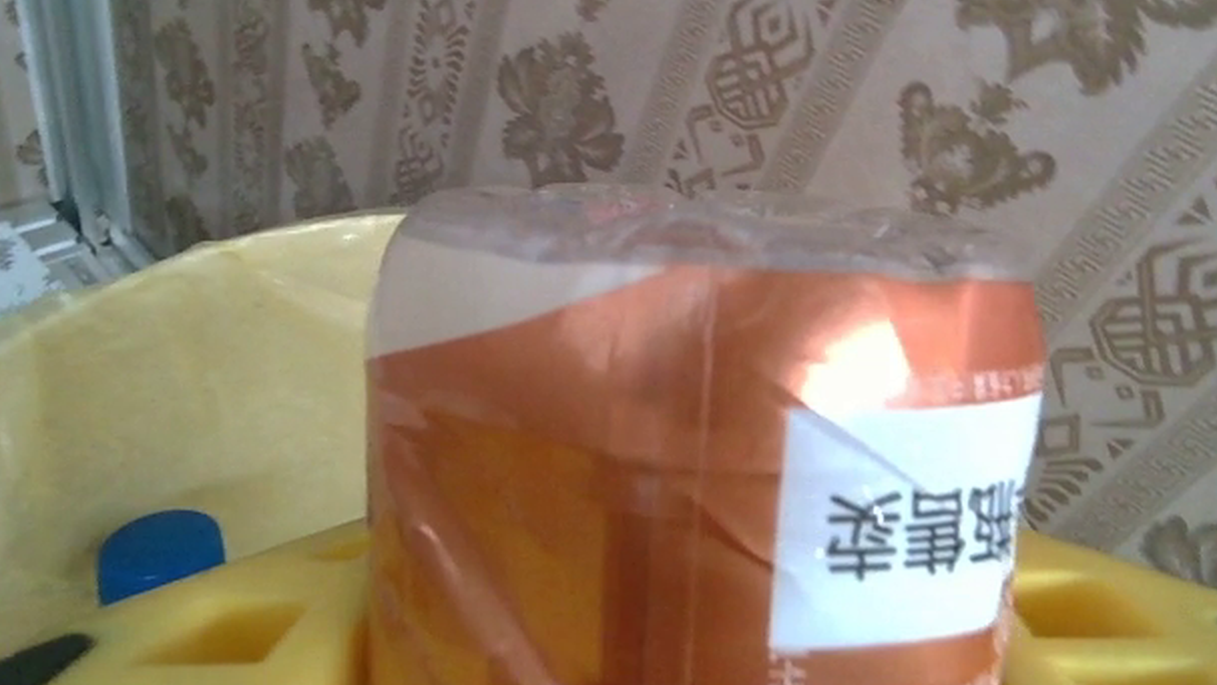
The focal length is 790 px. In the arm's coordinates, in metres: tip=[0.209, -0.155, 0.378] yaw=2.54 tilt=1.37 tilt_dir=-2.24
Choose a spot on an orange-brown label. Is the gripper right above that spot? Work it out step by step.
Orange-brown label: at (693, 463)
Going straight down, the gripper lands at: (648, 539)
Gap right in the picture ≈ -0.009 m, after correcting for the viewing angle (in raw pixels, the point is right of the landing spot)
Gap up in the picture ≈ -0.019 m, after correcting for the viewing angle (in raw pixels, the point is above the landing spot)
Picture right, in the arm's axes = (cos(yaw), sin(yaw)) = (cos(2.54), sin(2.54)) = (-0.824, 0.566)
Picture up, in the arm's axes = (-sin(yaw), cos(yaw)) = (-0.566, -0.824)
Move = gap right * picture right + gap up * picture up = -0.009 * (-0.824, 0.566) + (-0.019) * (-0.566, -0.824) = (0.018, 0.011) m
Goal = tip + move = (0.209, -0.155) + (0.018, 0.011) = (0.227, -0.144) m
Distance to move = sqrt(0.018^2 + 0.011^2) = 0.021 m
Lined up (within 0.02 m)? 0.021 >= 0.02, so no
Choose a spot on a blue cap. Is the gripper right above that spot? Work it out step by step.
Blue cap: at (159, 551)
Going straight down, the gripper lands at: (648, 539)
Gap right in the picture ≈ -0.096 m
Gap up in the picture ≈ 0.065 m
Picture right, in the arm's axes = (cos(yaw), sin(yaw)) = (cos(2.54), sin(2.54)) = (-0.824, 0.566)
Picture up, in the arm's axes = (-sin(yaw), cos(yaw)) = (-0.566, -0.824)
Move = gap right * picture right + gap up * picture up = -0.096 * (-0.824, 0.566) + 0.065 * (-0.566, -0.824) = (0.042, -0.108) m
Goal = tip + move = (0.209, -0.155) + (0.042, -0.108) = (0.251, -0.263) m
Distance to move = sqrt(0.042^2 + (-0.108)^2) = 0.116 m
Lined up (within 0.02 m)? 0.116 >= 0.02, so no
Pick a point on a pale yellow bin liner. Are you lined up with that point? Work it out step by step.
Pale yellow bin liner: at (191, 364)
Going straight down, the gripper lands at: (648, 539)
Gap right in the picture ≈ -0.097 m
Gap up in the picture ≈ 0.095 m
Picture right, in the arm's axes = (cos(yaw), sin(yaw)) = (cos(2.54), sin(2.54)) = (-0.824, 0.566)
Picture up, in the arm's axes = (-sin(yaw), cos(yaw)) = (-0.566, -0.824)
Move = gap right * picture right + gap up * picture up = -0.097 * (-0.824, 0.566) + 0.095 * (-0.566, -0.824) = (0.026, -0.133) m
Goal = tip + move = (0.209, -0.155) + (0.026, -0.133) = (0.235, -0.288) m
Distance to move = sqrt(0.026^2 + (-0.133)^2) = 0.136 m
Lined up (within 0.02 m)? 0.136 >= 0.02, so no
